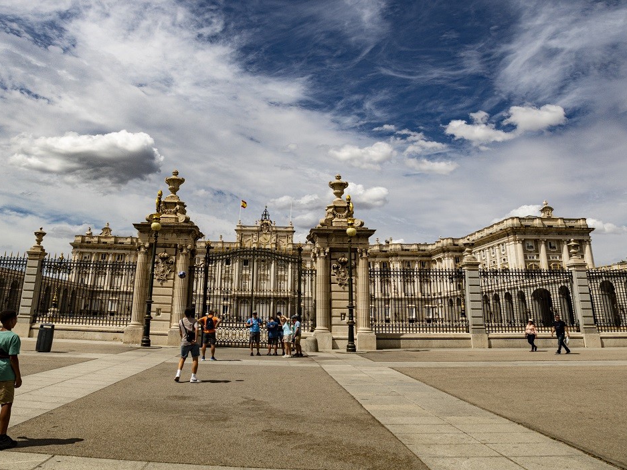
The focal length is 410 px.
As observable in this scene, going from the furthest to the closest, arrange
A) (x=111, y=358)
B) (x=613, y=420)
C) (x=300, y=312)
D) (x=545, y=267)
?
1. (x=545, y=267)
2. (x=300, y=312)
3. (x=111, y=358)
4. (x=613, y=420)

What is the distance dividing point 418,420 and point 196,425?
142 inches

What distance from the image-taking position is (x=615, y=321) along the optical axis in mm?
27952

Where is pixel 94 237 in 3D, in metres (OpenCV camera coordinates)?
(-42.04, 0.54, 75.55)

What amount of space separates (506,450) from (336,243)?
1547cm

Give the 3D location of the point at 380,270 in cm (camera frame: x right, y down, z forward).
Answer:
(331, 181, 2136)

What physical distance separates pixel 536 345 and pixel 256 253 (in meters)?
15.6

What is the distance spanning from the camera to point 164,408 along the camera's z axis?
7.08m

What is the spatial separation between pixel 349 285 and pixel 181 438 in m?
14.0

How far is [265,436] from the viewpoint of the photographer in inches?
225

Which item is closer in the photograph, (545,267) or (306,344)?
(306,344)

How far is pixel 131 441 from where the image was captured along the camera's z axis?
507cm

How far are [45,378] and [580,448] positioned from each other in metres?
10.4

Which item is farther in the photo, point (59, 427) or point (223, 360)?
point (223, 360)

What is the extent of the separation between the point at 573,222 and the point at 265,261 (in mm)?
79297

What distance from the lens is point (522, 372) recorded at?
532 inches

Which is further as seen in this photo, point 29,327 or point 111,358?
point 29,327

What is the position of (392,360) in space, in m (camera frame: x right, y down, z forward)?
(2.94, 4.80, 16.07)

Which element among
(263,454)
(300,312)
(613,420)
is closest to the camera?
(263,454)

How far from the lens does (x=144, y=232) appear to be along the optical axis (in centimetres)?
2005

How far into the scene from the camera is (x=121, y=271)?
21125 millimetres

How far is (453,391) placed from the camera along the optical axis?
9786mm

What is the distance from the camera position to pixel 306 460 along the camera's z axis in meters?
4.82
